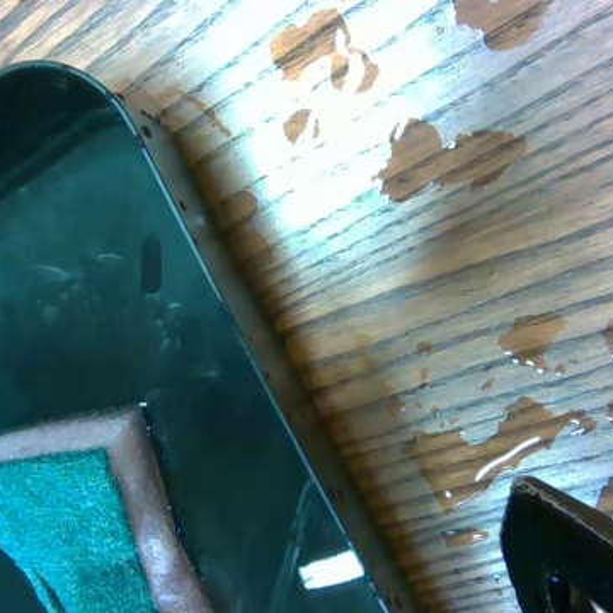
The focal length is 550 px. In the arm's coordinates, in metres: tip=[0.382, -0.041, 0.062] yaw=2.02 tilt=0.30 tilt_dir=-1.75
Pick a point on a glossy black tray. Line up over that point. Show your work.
Glossy black tray: at (0, 298)
Going straight down, the gripper lands at: (286, 389)
Error right in the picture ≈ -0.096 m
Error up in the picture ≈ 0.014 m
Picture right, in the arm's axes = (cos(yaw), sin(yaw)) = (cos(2.02), sin(2.02)) = (-0.434, 0.901)
Picture up, in the arm's axes = (-sin(yaw), cos(yaw)) = (-0.901, -0.434)
Move = error right × picture right + error up × picture up = -0.096 × (-0.434, 0.901) + 0.014 × (-0.901, -0.434) = (0.029, -0.093) m
Goal = tip + move = (0.382, -0.041) + (0.029, -0.093) = (0.411, -0.134) m
Distance to move = √(0.029² + (-0.093)²) = 0.097 m
Lined up to begin with (within 0.02 m)? 0.097 ≥ 0.02, so no
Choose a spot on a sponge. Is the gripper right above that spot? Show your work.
Sponge: at (65, 482)
Going straight down, the gripper lands at: (286, 389)
Error right in the picture ≈ -0.060 m
Error up in the picture ≈ -0.029 m
Picture right, in the arm's axes = (cos(yaw), sin(yaw)) = (cos(2.02), sin(2.02)) = (-0.434, 0.901)
Picture up, in the arm's axes = (-sin(yaw), cos(yaw)) = (-0.901, -0.434)
Move = error right × picture right + error up × picture up = -0.060 × (-0.434, 0.901) + (-0.029) × (-0.901, -0.434) = (0.052, -0.041) m
Goal = tip + move = (0.382, -0.041) + (0.052, -0.041) = (0.434, -0.082) m
Distance to move = √(0.052² + (-0.041)²) = 0.066 m
Lined up (within 0.02 m)? 0.066 ≥ 0.02, so no
